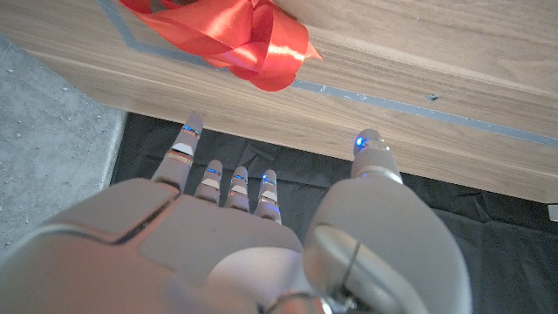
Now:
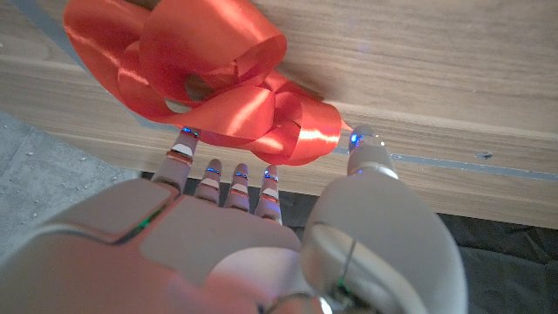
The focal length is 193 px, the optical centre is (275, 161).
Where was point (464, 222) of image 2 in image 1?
[424, 184]
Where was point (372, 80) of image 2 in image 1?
[336, 0]
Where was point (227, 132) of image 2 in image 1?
[208, 32]
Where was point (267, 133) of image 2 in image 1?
[244, 44]
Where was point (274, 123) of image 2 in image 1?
[250, 38]
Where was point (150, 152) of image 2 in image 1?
[135, 84]
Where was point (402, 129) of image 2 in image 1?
[364, 62]
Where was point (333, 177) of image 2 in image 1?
[310, 123]
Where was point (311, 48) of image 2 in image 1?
out of view
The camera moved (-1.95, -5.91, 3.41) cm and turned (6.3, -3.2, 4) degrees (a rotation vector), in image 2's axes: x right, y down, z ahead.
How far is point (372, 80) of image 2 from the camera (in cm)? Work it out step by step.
Same point in image 1: (336, 0)
Lens distortion: small, but non-square pixels can throw off triangulation
Depth by eye ≈ 14.7 cm
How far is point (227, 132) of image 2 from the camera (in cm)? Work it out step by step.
Same point in image 1: (208, 32)
Lens distortion: small, but non-square pixels can throw off triangulation
Depth by eye ≈ 14.5 cm
